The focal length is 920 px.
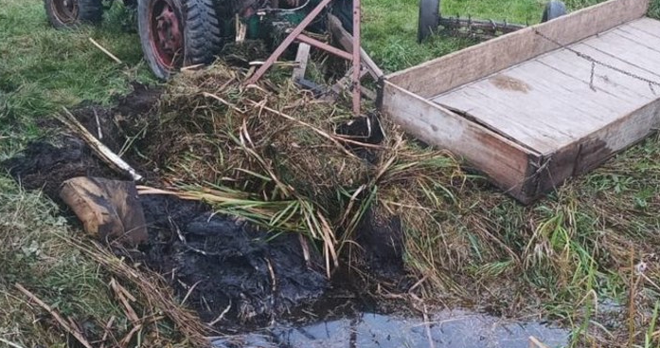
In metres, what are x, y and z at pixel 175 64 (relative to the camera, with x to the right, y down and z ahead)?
(-1.06, -0.76, 6.58)

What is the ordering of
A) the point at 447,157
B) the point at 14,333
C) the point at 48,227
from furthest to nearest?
1. the point at 447,157
2. the point at 48,227
3. the point at 14,333

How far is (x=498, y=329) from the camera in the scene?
4.29m

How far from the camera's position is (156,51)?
6.75m

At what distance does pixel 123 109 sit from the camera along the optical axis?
5.90m

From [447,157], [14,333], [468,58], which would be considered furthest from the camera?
[468,58]

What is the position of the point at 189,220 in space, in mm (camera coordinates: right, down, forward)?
(-709, 237, 4825)

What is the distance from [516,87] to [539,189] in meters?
1.54

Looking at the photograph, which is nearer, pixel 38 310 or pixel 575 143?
pixel 38 310

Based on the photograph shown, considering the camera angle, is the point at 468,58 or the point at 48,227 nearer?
the point at 48,227

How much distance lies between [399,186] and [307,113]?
2.46 feet

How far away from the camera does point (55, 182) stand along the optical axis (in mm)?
4844

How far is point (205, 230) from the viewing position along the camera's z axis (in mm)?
4755

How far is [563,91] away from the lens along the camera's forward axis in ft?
20.6

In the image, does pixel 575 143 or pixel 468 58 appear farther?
pixel 468 58

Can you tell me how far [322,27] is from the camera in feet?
22.9

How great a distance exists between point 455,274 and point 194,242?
133cm

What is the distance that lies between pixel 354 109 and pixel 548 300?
5.52 ft

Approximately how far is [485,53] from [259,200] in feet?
7.42

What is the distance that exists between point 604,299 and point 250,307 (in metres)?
1.74

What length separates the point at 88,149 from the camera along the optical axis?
5327mm

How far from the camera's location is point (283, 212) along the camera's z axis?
15.7 feet

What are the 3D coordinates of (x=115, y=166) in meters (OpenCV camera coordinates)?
(-1.14, -0.04, 5.13)
